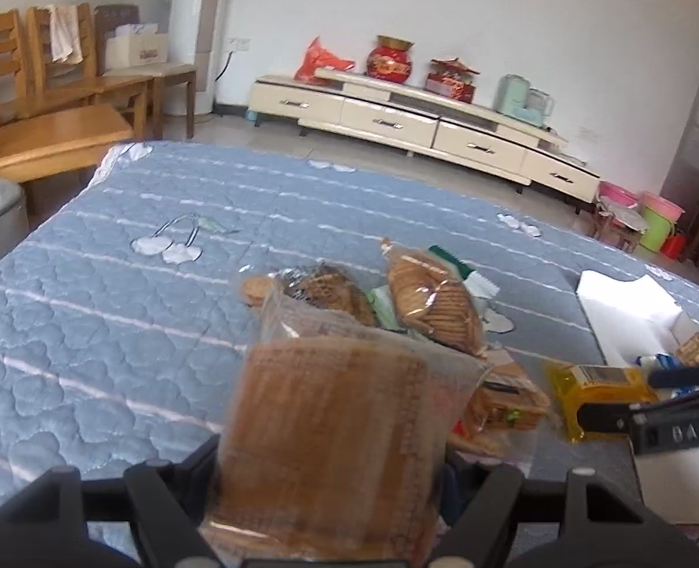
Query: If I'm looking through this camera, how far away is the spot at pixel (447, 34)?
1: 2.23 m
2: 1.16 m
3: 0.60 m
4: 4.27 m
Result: 1
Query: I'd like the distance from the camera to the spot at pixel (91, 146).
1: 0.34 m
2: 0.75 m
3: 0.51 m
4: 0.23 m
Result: 2
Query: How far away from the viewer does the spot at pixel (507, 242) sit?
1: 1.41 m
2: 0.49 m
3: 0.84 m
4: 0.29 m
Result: 2
